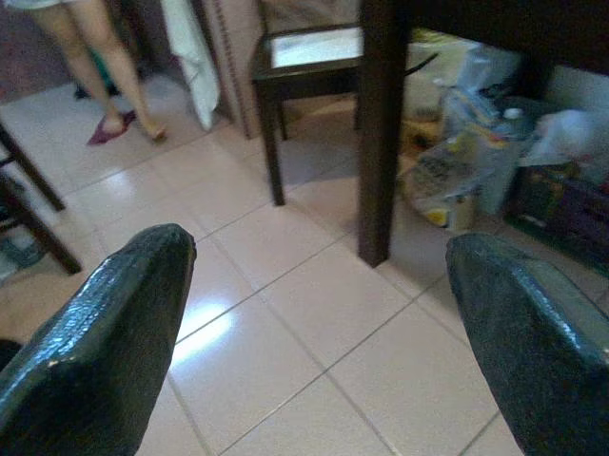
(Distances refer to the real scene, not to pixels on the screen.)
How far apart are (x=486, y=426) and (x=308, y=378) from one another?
346 mm

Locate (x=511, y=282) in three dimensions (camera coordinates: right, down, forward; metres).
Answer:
(0.039, 0.011, 0.072)

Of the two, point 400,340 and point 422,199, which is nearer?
point 400,340

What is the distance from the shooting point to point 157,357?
3.02 inches

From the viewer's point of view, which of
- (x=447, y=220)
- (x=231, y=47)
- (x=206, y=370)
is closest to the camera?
(x=206, y=370)

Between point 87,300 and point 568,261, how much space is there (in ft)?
3.731

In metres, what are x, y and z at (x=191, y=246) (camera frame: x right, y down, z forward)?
(-0.029, 0.006, 0.100)

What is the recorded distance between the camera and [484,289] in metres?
0.082

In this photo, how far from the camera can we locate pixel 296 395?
0.787m

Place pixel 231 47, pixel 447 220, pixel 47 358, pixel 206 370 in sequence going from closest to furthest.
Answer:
pixel 47 358
pixel 206 370
pixel 447 220
pixel 231 47

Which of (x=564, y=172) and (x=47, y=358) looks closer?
(x=47, y=358)

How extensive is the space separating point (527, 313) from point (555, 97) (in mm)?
1216

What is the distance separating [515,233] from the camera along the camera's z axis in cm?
103.8

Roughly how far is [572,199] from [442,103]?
381 millimetres

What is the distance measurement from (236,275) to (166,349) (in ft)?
3.101

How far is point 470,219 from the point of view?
3.410ft

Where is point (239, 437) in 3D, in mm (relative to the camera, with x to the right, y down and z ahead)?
(-126, 417, 744)

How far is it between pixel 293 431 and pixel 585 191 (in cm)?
82.5

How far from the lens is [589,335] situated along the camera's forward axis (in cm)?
5.8

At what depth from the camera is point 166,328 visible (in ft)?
0.268

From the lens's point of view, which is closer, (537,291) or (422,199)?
(537,291)

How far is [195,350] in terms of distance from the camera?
34.47 inches

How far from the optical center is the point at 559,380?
0.061 metres
